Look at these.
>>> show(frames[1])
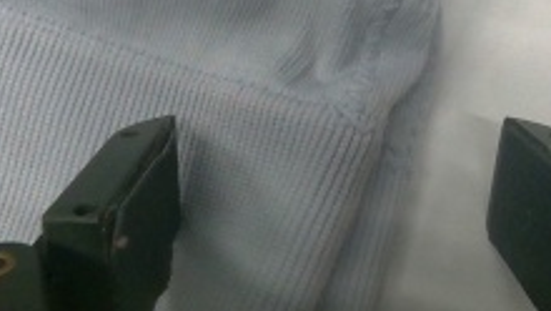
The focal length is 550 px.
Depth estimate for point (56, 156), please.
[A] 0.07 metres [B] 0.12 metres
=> B
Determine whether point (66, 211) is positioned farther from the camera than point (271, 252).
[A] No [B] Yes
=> A
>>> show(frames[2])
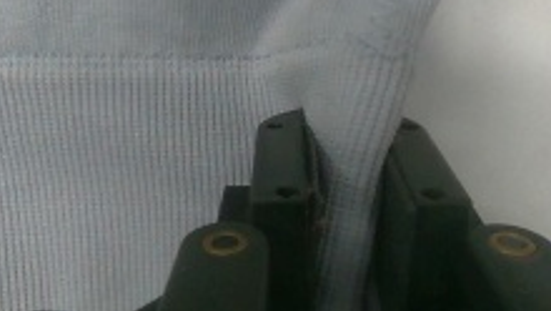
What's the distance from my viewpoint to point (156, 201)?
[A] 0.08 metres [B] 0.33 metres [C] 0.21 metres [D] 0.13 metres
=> D
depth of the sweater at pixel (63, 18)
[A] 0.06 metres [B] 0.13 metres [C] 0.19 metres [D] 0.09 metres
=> B
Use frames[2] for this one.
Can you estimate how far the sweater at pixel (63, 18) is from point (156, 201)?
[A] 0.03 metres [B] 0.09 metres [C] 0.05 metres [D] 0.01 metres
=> C
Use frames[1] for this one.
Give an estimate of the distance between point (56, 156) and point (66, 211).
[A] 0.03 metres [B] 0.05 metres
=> B
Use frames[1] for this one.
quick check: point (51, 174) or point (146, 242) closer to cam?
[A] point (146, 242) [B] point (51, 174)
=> A
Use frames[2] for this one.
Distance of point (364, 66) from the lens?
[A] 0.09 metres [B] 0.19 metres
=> A
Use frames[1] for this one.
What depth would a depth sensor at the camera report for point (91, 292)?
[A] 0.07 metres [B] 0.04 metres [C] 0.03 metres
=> A
